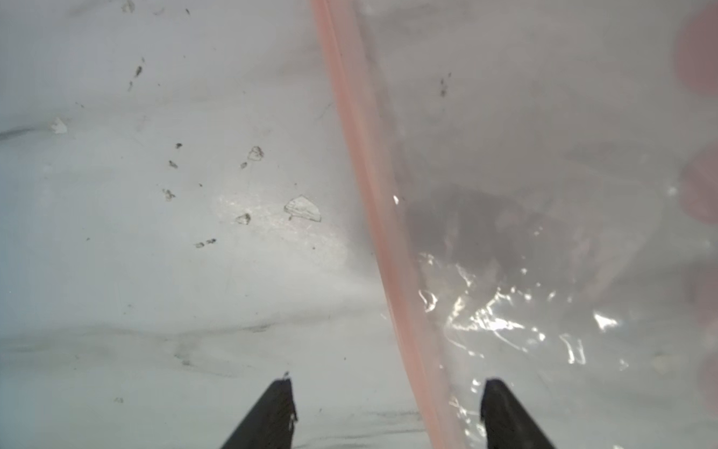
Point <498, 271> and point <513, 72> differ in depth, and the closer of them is point <513, 72>.
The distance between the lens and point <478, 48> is 103mm.
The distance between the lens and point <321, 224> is 132mm.
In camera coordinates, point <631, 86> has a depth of 99mm.
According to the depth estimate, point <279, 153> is 126mm from the camera.
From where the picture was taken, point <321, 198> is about 128mm away.
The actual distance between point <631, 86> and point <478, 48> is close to 46mm.
